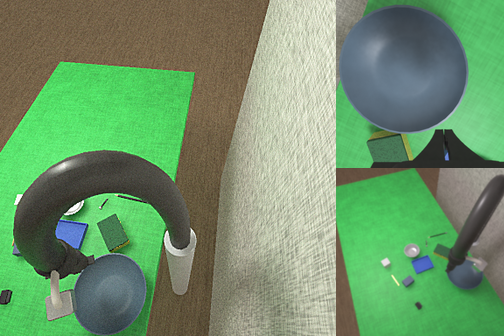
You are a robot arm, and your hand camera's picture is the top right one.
Shift the hand to face the bowl at (403, 69): how much over and up or down in inches? Format: JSON Positive means right and down.
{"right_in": -2.4, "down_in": -2.4}
What's the approach distance from the fingertips to the bowl at (403, 69) in inches? Format: JSON
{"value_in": 3.4}
